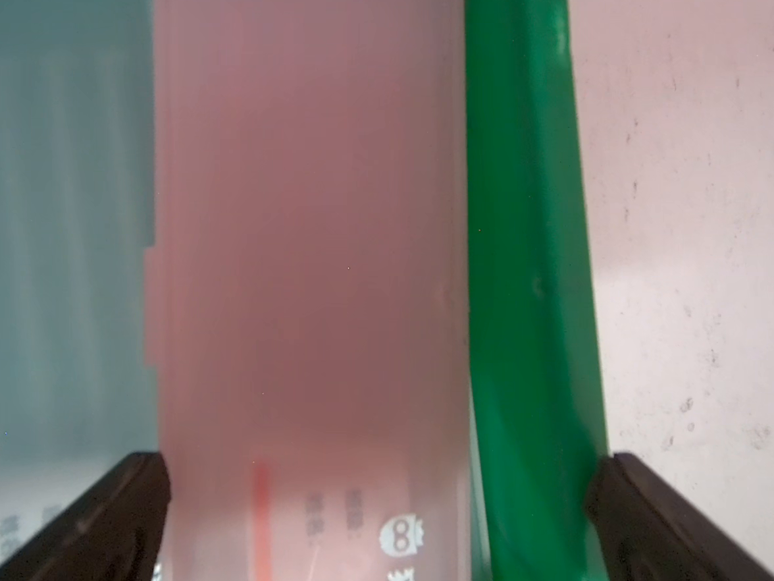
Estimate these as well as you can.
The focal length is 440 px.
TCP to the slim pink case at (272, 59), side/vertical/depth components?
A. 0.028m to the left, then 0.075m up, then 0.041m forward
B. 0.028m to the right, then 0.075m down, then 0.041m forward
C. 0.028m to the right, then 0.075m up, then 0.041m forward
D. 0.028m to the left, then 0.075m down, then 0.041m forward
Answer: A
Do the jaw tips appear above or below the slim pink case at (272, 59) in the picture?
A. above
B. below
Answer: B
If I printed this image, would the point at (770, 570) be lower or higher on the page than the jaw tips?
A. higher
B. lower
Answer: B
